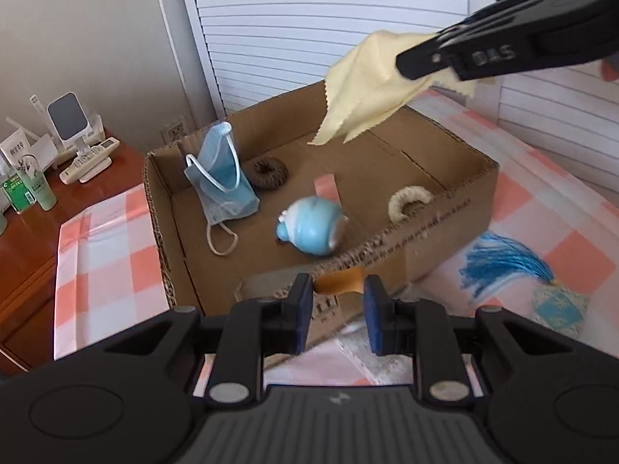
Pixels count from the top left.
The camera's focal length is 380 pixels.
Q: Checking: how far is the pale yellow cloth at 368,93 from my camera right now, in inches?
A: ~8.7 in
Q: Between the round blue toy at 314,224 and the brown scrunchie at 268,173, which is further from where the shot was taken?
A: the brown scrunchie
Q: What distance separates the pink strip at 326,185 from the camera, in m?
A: ~0.359 m
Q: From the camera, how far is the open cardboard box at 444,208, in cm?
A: ~24.8 cm
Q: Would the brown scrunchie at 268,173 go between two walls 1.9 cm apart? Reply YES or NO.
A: NO
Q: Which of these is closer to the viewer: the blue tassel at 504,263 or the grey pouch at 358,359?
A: the grey pouch
